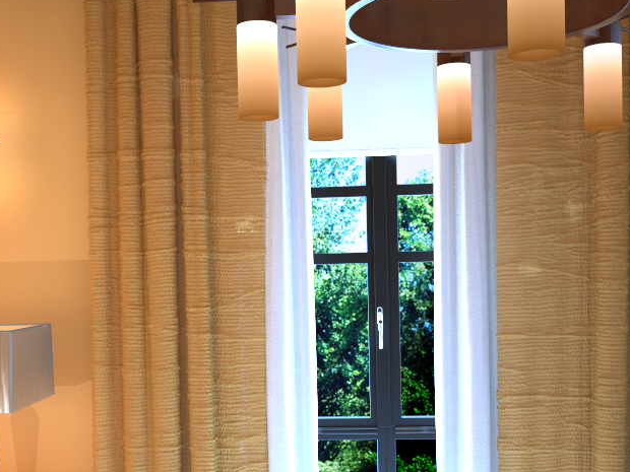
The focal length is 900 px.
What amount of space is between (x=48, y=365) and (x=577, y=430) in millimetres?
2146

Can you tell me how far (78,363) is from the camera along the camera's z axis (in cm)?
384

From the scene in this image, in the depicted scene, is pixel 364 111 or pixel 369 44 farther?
pixel 364 111

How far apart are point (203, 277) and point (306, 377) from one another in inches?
23.5

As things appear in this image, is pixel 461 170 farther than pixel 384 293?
No

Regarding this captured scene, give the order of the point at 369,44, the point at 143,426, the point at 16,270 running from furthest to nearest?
the point at 16,270 → the point at 143,426 → the point at 369,44

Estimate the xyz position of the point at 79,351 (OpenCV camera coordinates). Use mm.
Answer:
(-1024, 503, 3842)

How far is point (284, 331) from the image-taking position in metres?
3.67

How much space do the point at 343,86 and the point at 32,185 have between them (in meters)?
1.44

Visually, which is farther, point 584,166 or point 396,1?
point 584,166

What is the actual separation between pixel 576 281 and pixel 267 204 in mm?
1275

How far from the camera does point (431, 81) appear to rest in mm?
4077

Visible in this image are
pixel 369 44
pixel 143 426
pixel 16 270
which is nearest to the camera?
pixel 369 44

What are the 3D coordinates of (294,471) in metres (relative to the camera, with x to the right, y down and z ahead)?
(-0.09, 0.98, 3.68)

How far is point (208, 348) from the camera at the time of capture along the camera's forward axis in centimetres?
363

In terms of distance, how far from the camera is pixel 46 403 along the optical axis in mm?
3836

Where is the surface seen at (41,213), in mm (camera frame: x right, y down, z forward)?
(-1191, -99, 3866)

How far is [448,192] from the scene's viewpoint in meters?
3.74

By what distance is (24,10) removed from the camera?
3.90 metres

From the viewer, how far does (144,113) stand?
366 cm

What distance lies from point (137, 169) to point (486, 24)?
6.06 feet

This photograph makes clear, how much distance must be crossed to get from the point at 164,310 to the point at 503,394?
1.42 m

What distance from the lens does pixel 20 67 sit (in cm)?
389
